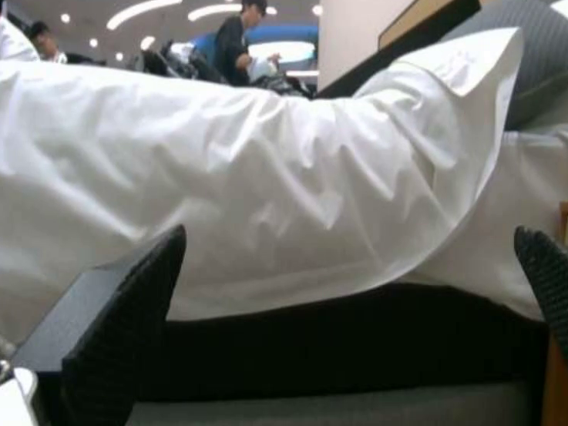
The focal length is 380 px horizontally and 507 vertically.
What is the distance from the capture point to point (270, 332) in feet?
1.57

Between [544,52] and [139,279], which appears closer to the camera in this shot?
[139,279]

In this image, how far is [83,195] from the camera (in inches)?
15.75

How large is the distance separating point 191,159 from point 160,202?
0.149 feet

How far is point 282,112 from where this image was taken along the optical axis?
0.43 metres

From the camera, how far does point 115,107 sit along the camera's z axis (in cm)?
42.6

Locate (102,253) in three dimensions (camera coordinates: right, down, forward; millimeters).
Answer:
(-179, 30, 393)

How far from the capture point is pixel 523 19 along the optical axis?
0.57 m

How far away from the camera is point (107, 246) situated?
1.289 ft

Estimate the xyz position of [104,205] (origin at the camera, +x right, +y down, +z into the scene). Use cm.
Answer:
(-18.0, -0.6, 39.9)

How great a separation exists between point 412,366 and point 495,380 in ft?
0.53

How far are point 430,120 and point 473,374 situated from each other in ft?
1.09

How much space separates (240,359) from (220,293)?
96 mm

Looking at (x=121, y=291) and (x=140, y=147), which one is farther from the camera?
(x=140, y=147)

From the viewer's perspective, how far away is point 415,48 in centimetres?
52.0

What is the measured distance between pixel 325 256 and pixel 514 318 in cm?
35.5

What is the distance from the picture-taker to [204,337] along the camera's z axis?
1.525ft

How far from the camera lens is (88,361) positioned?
7.8cm

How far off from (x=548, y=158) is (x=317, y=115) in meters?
0.36

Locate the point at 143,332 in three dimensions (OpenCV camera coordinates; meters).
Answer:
(-0.036, 0.023, 0.100)

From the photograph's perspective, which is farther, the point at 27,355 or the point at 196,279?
the point at 196,279
